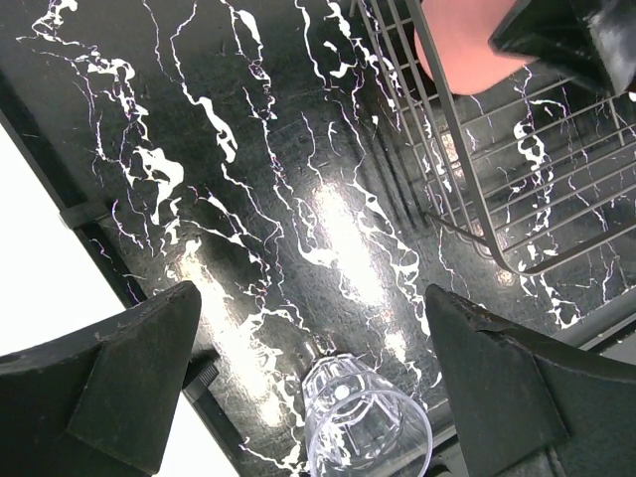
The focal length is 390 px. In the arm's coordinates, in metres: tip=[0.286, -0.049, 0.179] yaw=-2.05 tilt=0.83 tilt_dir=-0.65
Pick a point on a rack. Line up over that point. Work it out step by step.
Rack: at (535, 194)
Where the gripper would land: (276, 255)
Gap right in the picture ≈ 0.239 m
Gap up in the picture ≈ 0.058 m
Picture right, in the arm's axes = (cos(yaw), sin(yaw)) = (cos(-2.05), sin(-2.05)) = (-0.461, -0.887)
Picture up, in the arm's axes = (-sin(yaw), cos(yaw)) = (0.887, -0.461)
Move = gap right × picture right + gap up × picture up = 0.239 × (-0.461, -0.887) + 0.058 × (0.887, -0.461) = (-0.059, -0.239) m
New position = tip + move = (0.286, -0.049) + (-0.059, -0.239) = (0.227, -0.288) m
Length of the move = √((-0.059)² + (-0.239)²) = 0.246 m
Lined up to begin with (within 0.02 m)? 0.246 ≥ 0.02, so no
